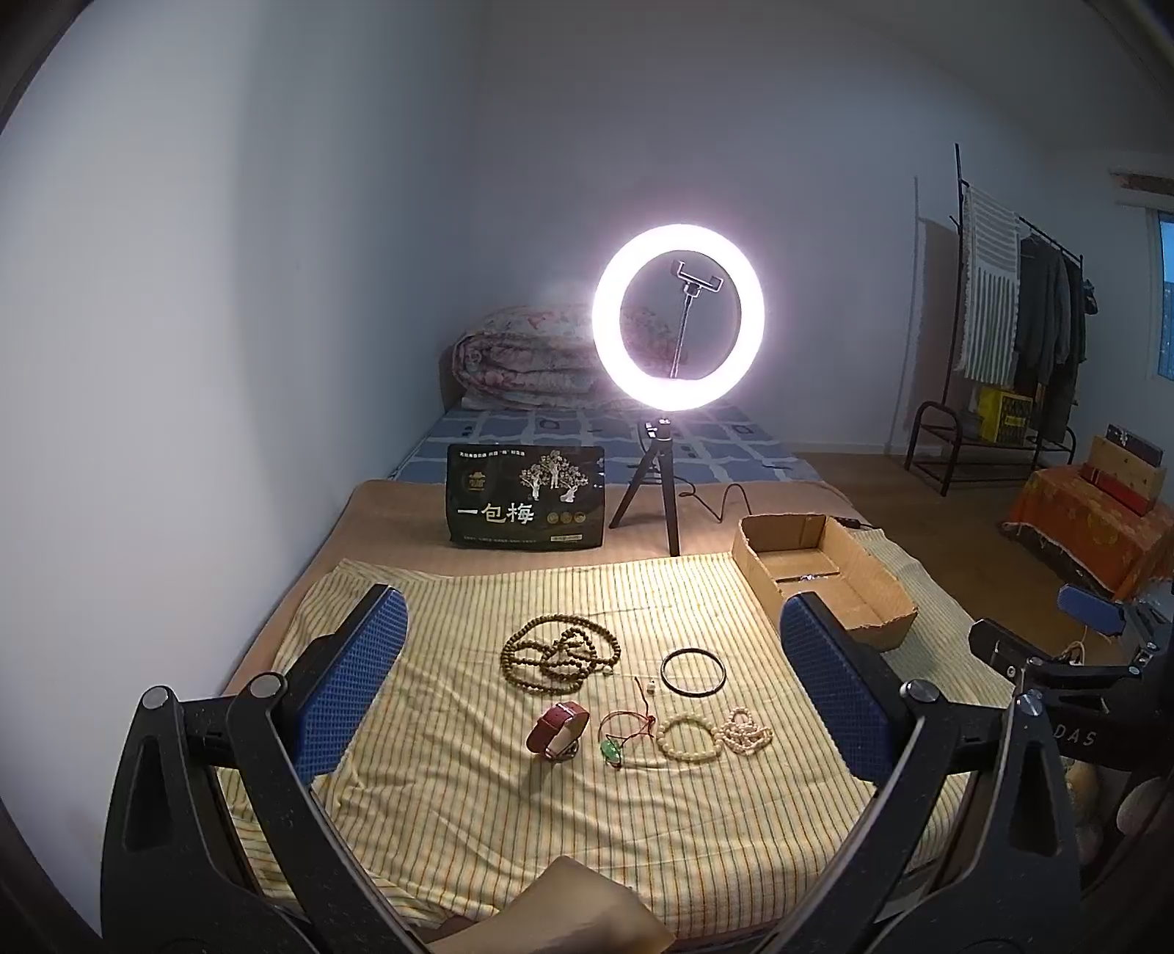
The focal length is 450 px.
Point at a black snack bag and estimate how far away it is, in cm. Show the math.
Location: (507, 494)
Opposite edges: (446, 495), (604, 499)
Apparent size = √((604 − 446)² + (499 − 495)²) = 158 px
Actual size ≈ 23.4 cm
Distance = focal length × actual size / apparent size = 450 × 23.4 / 158 = 66.6 cm
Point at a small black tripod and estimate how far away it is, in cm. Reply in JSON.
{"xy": [658, 432], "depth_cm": 65.7}
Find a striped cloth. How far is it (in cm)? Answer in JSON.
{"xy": [438, 796], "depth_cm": 28.7}
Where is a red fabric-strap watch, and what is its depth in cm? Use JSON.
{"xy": [556, 733], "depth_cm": 32.3}
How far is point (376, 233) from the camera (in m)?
0.768
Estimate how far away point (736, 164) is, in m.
1.576
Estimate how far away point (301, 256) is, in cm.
51.7
